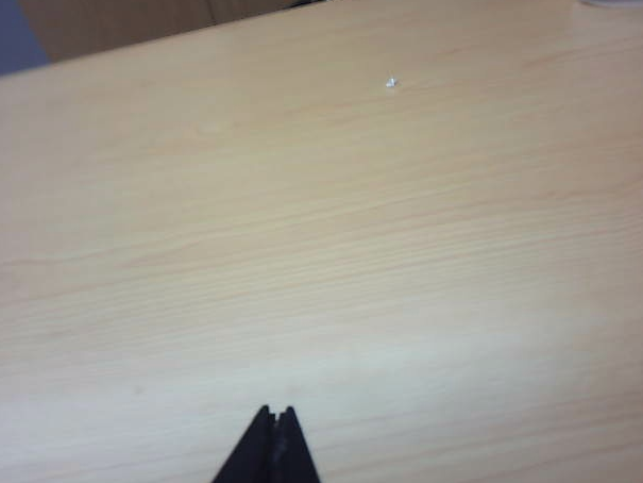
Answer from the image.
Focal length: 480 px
<question>The point at (315, 21): more than 10 in from the lens or not? Answer yes or no.</question>
<answer>yes</answer>
<question>Looking at this photo, would you say the point at (425, 375) is nearer to the camera than the point at (509, 94)? Answer yes or no.</question>
<answer>yes</answer>
<question>What's the depth to the point at (156, 128)?</question>
<answer>20.6 in</answer>
<question>Estimate how far from the lens the point at (401, 371) is.</question>
<answer>9.2 in</answer>
<question>How far does the point at (333, 415) lie from the point of view of this shot?</question>
<answer>8.8 in</answer>
<question>Depth to the point at (119, 269), please.</question>
<answer>13.4 in</answer>
